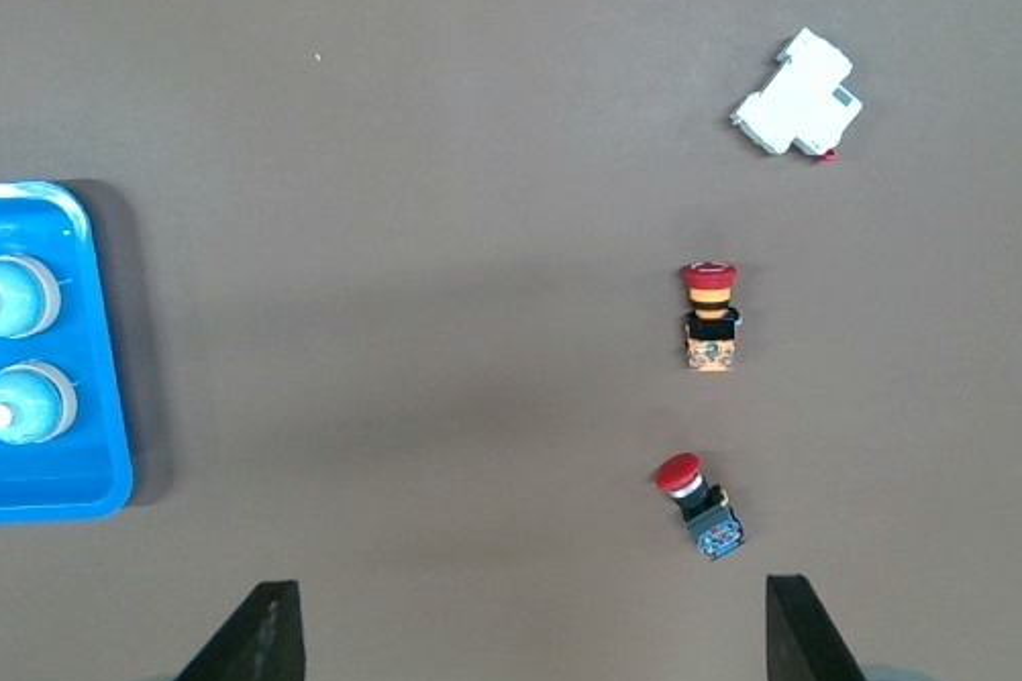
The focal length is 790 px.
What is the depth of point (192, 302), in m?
0.613
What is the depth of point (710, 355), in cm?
58.1
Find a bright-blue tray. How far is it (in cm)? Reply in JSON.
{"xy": [72, 476], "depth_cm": 63.8}
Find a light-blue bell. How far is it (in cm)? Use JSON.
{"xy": [25, 402], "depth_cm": 59.0}
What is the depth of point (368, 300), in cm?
60.9
